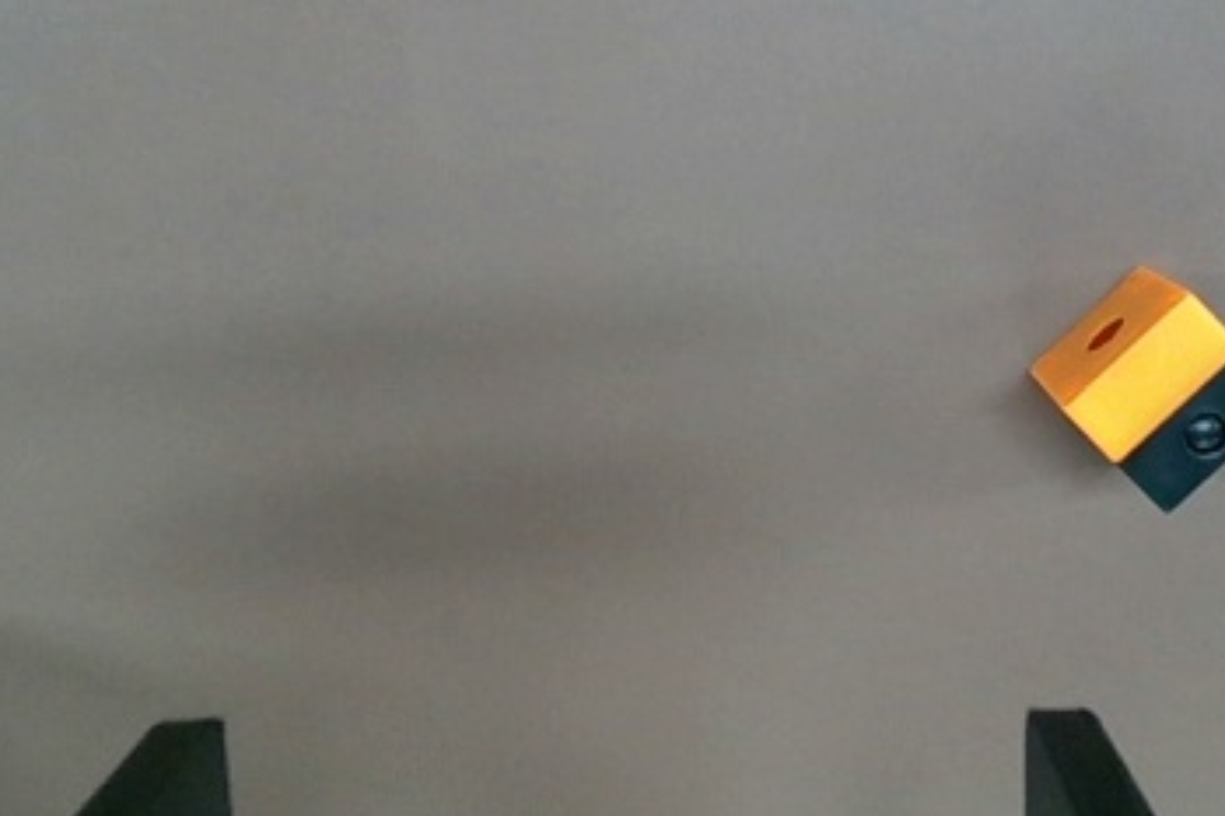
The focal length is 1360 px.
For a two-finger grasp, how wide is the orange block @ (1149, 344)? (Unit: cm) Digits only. 7.1
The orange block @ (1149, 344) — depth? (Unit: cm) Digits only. 55.5
